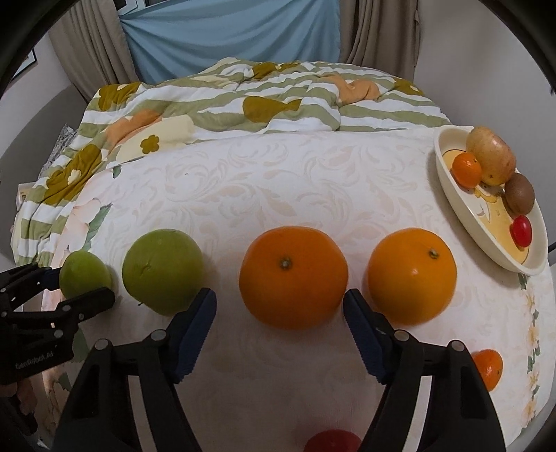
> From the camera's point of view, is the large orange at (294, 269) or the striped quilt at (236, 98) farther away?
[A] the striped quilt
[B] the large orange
A
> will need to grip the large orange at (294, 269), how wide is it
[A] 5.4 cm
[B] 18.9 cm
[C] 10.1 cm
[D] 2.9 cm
A
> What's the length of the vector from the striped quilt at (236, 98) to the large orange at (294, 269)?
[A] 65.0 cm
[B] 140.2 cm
A
